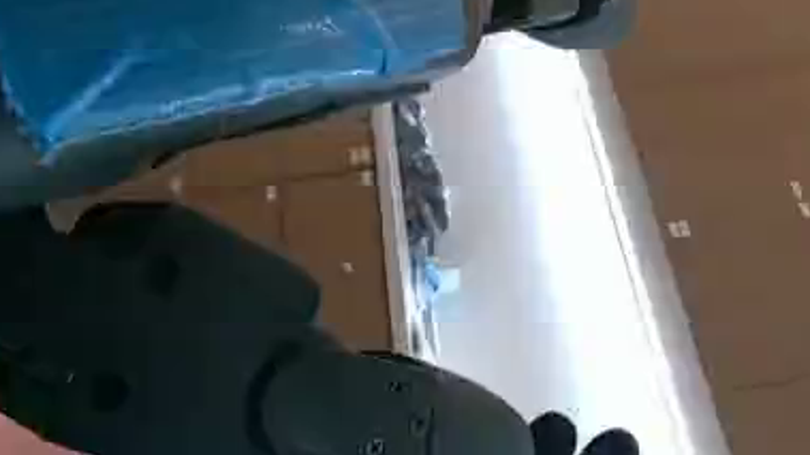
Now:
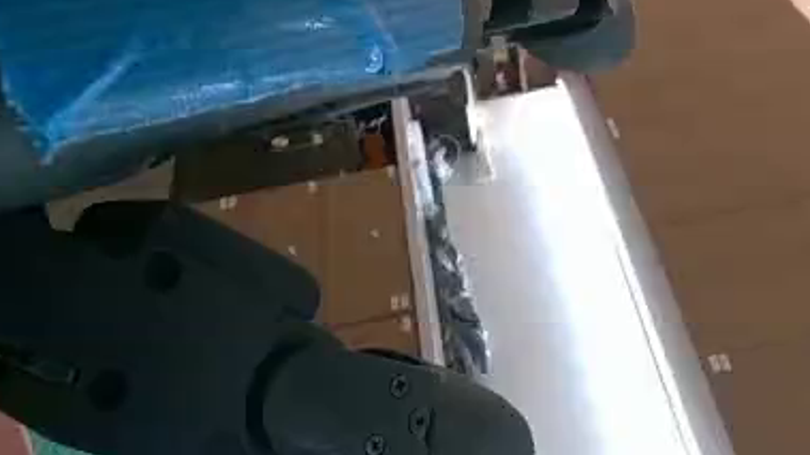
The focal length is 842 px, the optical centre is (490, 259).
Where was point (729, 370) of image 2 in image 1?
[688, 236]
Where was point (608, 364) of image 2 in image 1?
[568, 228]
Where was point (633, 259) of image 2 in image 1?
[600, 123]
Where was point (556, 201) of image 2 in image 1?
[524, 59]
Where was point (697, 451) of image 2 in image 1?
[651, 317]
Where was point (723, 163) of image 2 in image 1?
[698, 26]
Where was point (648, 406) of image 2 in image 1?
[606, 272]
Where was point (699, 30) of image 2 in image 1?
out of view
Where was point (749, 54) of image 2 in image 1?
out of view
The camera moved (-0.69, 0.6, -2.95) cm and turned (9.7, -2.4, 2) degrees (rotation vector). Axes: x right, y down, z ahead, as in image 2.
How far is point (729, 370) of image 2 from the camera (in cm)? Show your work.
Match in image 1: (688, 236)
Lens distortion: small
Corrected for the turn = (688, 236) rotated by (-9.7, 2.4, -2) degrees = (729, 372)
Shift in y = 372 - 370 = 2 px, too small to triangulate
Depth by eye ~ 215.3 cm
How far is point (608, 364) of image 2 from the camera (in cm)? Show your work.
Match in image 1: (568, 228)
Lens distortion: small
Corrected for the turn = (568, 228) rotated by (-9.7, 2.4, -2) degrees = (606, 368)
Shift in y = 368 - 364 = 4 px, too small to triangulate
Depth by eye ~ 233.8 cm
